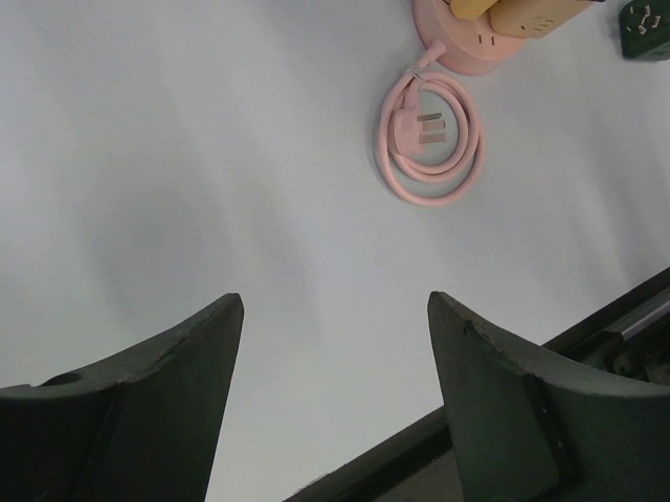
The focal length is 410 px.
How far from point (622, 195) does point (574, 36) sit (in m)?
0.168

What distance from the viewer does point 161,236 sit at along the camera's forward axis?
280 mm

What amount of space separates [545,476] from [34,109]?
32.6cm

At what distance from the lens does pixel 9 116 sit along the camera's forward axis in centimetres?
25.5

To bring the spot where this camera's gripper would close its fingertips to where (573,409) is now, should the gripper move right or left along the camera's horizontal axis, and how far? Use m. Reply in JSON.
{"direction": "right", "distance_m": 0.036}

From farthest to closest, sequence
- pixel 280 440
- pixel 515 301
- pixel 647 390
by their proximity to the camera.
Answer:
pixel 515 301
pixel 280 440
pixel 647 390

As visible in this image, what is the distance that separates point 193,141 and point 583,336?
0.394 metres

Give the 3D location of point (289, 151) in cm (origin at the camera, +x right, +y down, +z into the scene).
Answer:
(-3.7, -7.8, 31.0)

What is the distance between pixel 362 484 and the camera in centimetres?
31.8

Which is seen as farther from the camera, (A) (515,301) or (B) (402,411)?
(A) (515,301)

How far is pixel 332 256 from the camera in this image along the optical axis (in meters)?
0.318

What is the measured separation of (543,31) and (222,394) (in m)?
0.369

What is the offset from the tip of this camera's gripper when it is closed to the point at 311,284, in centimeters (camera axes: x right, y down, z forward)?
(-1.9, 0.6, 16.2)

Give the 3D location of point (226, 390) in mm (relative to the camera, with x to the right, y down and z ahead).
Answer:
(-35, 43, 129)

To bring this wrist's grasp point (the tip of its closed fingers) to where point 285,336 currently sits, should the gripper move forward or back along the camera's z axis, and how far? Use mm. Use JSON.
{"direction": "forward", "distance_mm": 155}

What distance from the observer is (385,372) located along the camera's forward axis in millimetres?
328

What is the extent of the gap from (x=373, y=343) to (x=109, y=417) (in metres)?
0.272

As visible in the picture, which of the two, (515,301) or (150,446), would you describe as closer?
(150,446)

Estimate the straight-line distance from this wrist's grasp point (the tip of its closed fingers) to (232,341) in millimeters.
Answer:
38

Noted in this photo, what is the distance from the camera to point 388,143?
0.333 m

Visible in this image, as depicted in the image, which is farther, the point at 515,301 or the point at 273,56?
the point at 515,301

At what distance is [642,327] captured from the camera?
415 millimetres

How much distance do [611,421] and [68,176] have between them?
1.009 ft

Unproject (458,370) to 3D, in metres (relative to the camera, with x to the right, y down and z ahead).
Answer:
(0.033, 0.033, 0.114)

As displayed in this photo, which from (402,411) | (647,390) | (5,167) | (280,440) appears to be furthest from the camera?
(402,411)

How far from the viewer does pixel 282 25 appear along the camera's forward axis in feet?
1.024

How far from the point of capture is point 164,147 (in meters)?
0.283
